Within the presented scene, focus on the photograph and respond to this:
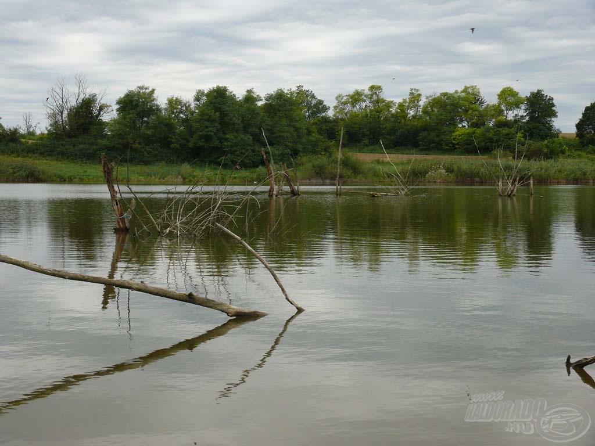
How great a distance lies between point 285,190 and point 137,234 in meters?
31.5

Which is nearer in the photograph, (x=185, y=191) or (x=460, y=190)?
(x=185, y=191)

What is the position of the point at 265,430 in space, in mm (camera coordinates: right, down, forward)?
(-273, 1756, 5504)

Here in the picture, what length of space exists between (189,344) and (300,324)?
163cm

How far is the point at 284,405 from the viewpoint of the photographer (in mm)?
6004

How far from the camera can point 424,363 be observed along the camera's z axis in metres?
7.17

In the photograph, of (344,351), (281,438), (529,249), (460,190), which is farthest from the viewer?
(460,190)

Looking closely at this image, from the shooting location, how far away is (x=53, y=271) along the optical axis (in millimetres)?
8453

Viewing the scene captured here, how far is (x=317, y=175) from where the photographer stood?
71.8m

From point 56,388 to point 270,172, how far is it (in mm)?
36309

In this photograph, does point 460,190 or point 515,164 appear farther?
point 460,190

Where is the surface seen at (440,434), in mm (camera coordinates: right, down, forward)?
(1191, 1769, 5422)

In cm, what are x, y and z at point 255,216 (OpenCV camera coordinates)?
(-178, -28, 2739)

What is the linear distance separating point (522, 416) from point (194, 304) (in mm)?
5456

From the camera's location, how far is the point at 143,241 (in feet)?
61.0

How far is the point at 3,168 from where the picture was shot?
69.1 metres

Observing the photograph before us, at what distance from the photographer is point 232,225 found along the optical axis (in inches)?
924

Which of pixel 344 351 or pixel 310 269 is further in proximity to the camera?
pixel 310 269

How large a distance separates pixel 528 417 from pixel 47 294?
8.10m

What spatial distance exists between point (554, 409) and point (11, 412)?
4.91 meters

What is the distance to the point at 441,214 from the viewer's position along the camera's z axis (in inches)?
1102

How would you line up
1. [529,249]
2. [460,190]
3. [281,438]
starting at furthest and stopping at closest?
1. [460,190]
2. [529,249]
3. [281,438]

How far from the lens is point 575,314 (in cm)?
945
